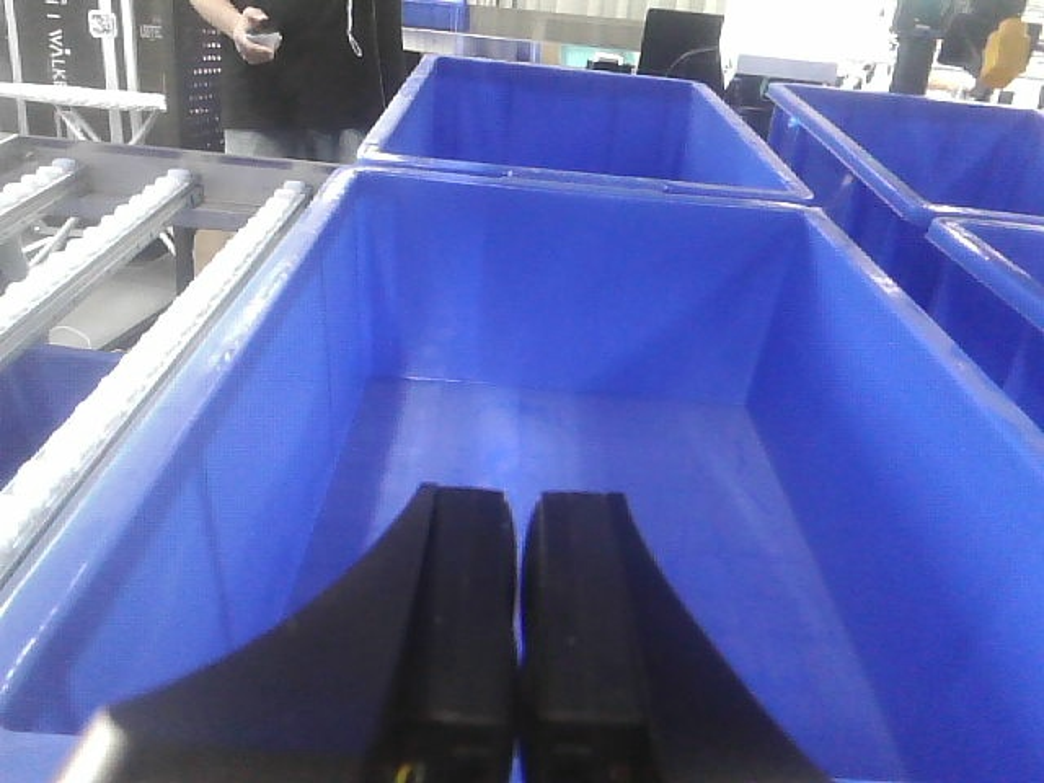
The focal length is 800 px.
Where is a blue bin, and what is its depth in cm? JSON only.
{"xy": [486, 118], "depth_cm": 99.5}
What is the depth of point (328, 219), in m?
0.489
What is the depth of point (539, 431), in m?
0.588
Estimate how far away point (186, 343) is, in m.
0.673
